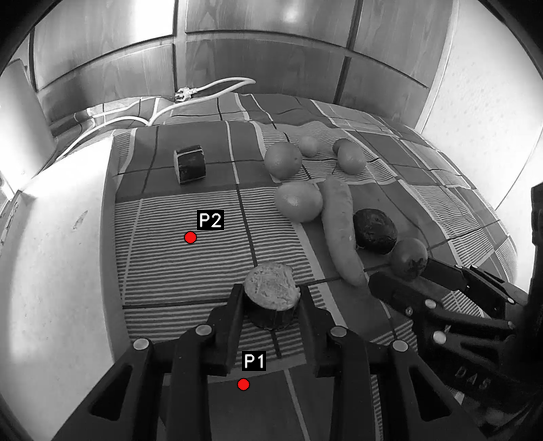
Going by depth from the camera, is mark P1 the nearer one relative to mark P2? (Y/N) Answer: Y
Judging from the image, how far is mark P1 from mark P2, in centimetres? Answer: Looks like 10.6 centimeters.
